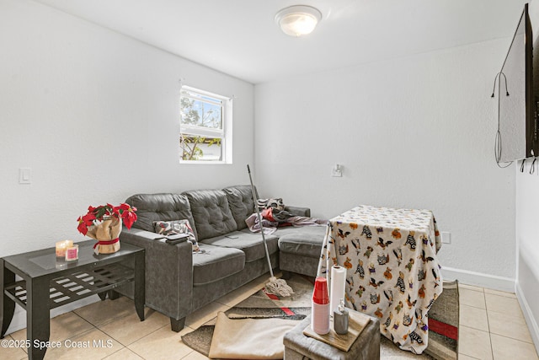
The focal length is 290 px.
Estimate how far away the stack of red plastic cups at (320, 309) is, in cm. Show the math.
Edge pixels: (320, 276), (320, 335)
True span ≈ 26.5 cm
Span in pixels = 335 − 276 = 59 px
Distance = focal length × true span ÷ span in pixels = 290 × 26.5 ÷ 59 = 130.3 cm
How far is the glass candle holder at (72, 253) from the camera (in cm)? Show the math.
Edge pixels: (73, 244), (73, 261)
True span ≈ 10.7 cm
Span in pixels = 261 − 244 = 17 px
Distance = focal length × true span ÷ span in pixels = 290 × 10.7 ÷ 17 = 182.5 cm
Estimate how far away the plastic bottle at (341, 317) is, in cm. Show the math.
Edge pixels: (341, 299), (341, 335)
True span ≈ 15.8 cm
Span in pixels = 335 − 299 = 36 px
Distance = focal length × true span ÷ span in pixels = 290 × 15.8 ÷ 36 = 127.3 cm
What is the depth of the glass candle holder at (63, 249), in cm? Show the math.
Edge pixels: (55, 245), (73, 245)
True span ≈ 11.9 cm
Span in pixels = 73 − 55 = 18 px
Distance = focal length × true span ÷ span in pixels = 290 × 11.9 ÷ 18 = 191.7 cm
